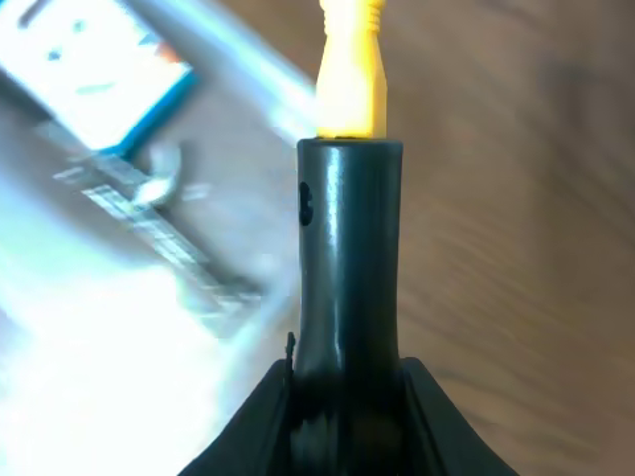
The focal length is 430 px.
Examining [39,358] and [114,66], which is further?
[39,358]

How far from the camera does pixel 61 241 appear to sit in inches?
13.12

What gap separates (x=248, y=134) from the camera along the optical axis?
1.067 feet

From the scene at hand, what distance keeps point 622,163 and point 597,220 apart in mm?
48

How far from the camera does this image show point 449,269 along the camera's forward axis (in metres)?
0.320

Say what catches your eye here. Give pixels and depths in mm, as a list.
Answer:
- black-and-yellow screwdriver [348, 226]: 73 mm

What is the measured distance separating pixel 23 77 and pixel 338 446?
36.0 cm

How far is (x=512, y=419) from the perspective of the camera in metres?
0.318

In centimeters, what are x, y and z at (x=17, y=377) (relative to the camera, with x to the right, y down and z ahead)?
(-22.7, 10.6, 33.7)

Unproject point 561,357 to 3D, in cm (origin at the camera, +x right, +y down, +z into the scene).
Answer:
(18.6, 9.1, 31.6)

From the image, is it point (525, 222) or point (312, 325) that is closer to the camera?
point (312, 325)

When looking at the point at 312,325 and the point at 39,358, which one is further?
the point at 39,358

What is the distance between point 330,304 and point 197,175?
276 millimetres

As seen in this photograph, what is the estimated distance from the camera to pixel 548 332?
1.038 ft

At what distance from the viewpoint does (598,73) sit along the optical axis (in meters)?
0.312

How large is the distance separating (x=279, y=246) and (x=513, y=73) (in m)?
0.221

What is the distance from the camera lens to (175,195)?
32.8 centimetres

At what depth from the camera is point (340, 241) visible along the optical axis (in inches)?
2.87
